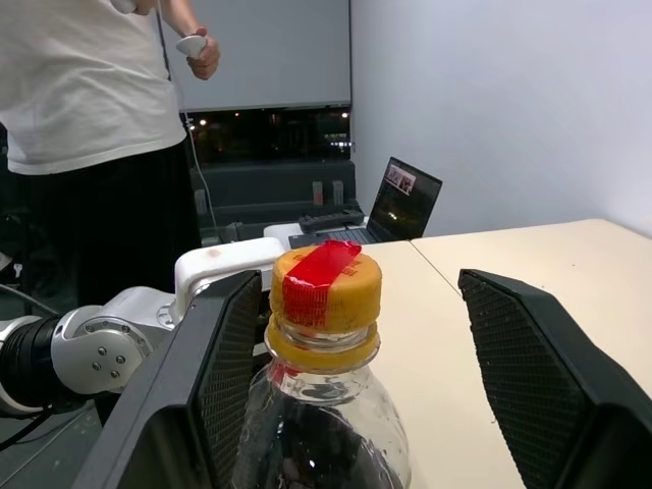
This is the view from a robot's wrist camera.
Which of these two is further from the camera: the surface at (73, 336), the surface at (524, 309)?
The surface at (73, 336).
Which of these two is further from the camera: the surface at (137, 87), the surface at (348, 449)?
The surface at (137, 87).
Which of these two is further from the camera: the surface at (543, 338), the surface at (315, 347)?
The surface at (315, 347).
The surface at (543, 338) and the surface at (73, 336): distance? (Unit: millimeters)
263 millimeters.
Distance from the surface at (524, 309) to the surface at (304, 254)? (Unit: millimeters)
51 millimeters.
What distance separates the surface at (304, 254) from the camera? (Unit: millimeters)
101 millimeters.
